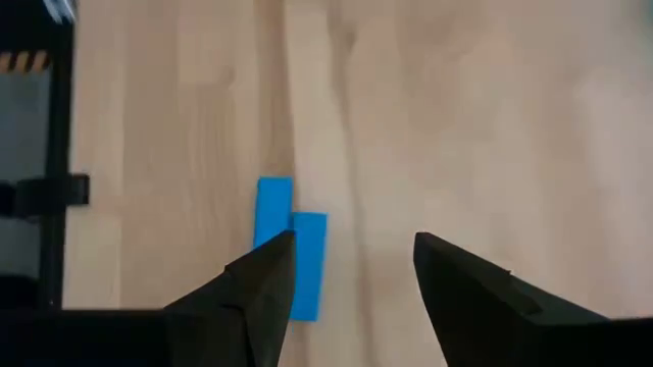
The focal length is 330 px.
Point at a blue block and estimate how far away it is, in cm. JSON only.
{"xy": [309, 222], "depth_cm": 24.0}
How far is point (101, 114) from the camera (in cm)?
27.4
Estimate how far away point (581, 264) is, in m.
0.250
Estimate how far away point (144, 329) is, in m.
0.034
